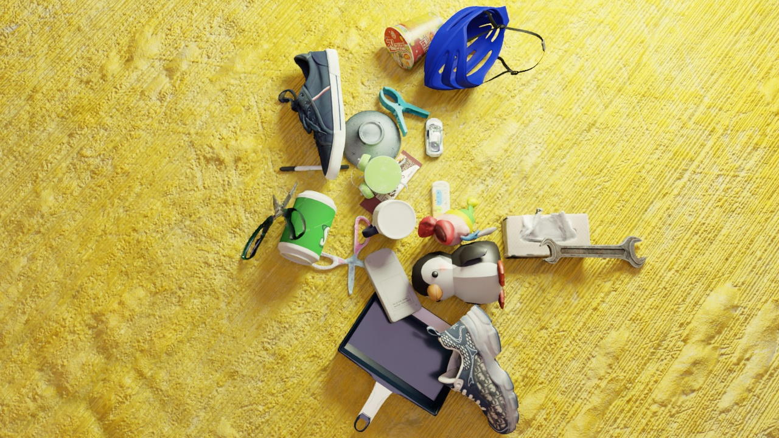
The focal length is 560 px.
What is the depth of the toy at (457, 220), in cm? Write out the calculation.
Opposite edges: (417, 229), (477, 204)
Real size across the view ≈ 13.5 cm
Size in the image = √((477 − 417)² + (229 − 204)²) = 65 px
Distance = focal length × real size ÷ size in the image = 560 × 13.5 ÷ 65 = 116.3 cm
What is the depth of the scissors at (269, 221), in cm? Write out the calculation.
Opposite edges: (240, 256), (306, 228)
Real size across the view ≈ 14.4 cm
Size in the image = √((306 − 240)² + (256 − 228)²) = 72 px
Distance = focal length × real size ÷ size in the image = 560 × 14.4 ÷ 72 = 112.0 cm
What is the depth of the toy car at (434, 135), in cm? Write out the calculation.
Opposite edges: (433, 117), (434, 157)
Real size across the view ≈ 8.7 cm
Size in the image = √((434 − 433)² + (157 − 117)²) = 40 px
Distance = focal length × real size ÷ size in the image = 560 × 8.7 ÷ 40 = 121.8 cm
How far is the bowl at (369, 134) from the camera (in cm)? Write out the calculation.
Opposite edges: (345, 137), (401, 137)
Real size across the view ≈ 12.0 cm
Size in the image = 401 − 345 = 56 px
Distance = focal length × real size ÷ size in the image = 560 × 12.0 ÷ 56 = 120.0 cm
